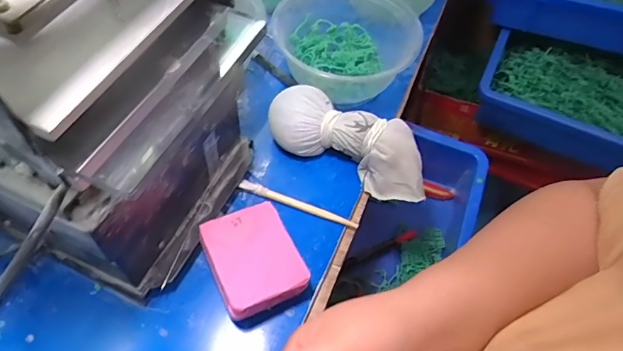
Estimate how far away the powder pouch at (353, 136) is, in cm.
38.2
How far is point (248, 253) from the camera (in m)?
0.310
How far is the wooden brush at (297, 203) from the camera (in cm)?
36.7
